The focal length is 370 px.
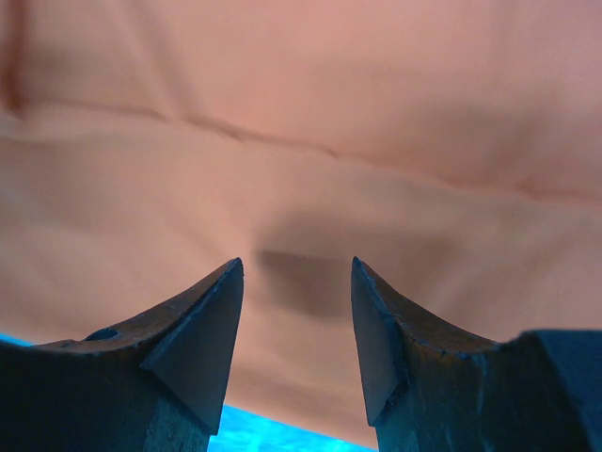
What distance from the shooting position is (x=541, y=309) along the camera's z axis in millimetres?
161

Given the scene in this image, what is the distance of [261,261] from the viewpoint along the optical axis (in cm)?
16.8

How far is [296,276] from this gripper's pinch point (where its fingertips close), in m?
0.020

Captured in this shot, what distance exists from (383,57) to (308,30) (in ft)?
0.100

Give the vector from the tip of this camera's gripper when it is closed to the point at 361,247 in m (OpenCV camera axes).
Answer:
(0.028, -0.008, 0.012)

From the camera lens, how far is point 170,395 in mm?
75

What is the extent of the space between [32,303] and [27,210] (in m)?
0.050

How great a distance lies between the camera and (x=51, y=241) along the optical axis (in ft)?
0.578

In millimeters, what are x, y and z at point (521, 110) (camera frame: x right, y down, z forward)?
(81, -43, 140)

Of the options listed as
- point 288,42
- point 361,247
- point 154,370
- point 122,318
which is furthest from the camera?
point 122,318

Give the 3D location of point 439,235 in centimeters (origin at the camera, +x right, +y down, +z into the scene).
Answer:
(5.6, 0.5, 15.7)

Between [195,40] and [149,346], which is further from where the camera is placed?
[195,40]

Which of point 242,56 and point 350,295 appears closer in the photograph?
point 242,56

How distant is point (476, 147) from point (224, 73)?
104 millimetres

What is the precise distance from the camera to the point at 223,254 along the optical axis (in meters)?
0.169

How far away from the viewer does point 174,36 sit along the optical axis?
145 millimetres

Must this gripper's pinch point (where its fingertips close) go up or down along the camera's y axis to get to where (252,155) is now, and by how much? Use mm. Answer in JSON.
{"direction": "up", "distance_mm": 47}

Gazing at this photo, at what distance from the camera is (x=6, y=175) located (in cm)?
16.9

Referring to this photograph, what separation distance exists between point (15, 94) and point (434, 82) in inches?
6.88

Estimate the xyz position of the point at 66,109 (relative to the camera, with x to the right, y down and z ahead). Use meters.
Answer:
(-0.104, -0.049, 0.157)

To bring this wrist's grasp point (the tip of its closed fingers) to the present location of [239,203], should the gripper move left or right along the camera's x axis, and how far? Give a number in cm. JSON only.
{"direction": "left", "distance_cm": 2.5}

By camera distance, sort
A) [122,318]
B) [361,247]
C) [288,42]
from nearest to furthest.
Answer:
[288,42], [361,247], [122,318]

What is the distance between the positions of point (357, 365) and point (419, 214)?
0.262 feet

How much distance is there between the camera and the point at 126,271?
0.579 feet

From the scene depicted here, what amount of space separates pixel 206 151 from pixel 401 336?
4.54 inches

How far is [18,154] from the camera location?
0.543 ft

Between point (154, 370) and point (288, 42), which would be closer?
point (154, 370)
